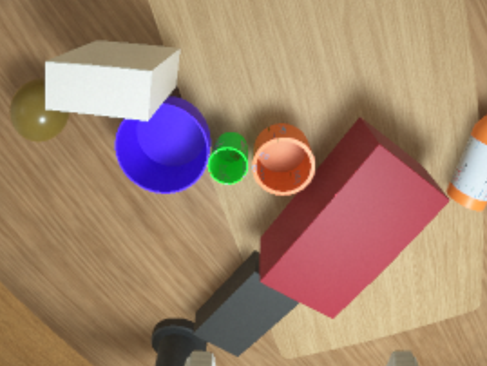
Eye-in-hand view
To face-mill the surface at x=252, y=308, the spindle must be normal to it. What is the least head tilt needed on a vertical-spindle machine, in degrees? Around 0°.
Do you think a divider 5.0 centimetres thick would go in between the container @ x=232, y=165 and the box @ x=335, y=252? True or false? True.
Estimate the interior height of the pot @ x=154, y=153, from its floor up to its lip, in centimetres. Around 5.4 centimetres.
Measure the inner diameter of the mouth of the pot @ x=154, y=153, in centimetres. Around 9.9 centimetres.
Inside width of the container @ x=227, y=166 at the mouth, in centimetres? Around 4.0 centimetres.
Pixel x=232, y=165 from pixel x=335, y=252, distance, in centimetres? Around 15.5 centimetres.
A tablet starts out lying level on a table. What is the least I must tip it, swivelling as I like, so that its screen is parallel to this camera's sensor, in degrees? Around 26°.
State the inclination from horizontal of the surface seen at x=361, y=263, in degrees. Around 0°.
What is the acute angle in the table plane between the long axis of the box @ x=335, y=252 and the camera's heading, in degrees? Around 30°.
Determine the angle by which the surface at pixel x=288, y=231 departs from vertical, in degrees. Around 0°.
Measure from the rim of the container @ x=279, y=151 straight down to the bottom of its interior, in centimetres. Around 4.9 centimetres.
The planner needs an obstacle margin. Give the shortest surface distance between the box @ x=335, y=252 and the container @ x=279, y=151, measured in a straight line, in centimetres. Around 1.6 centimetres.
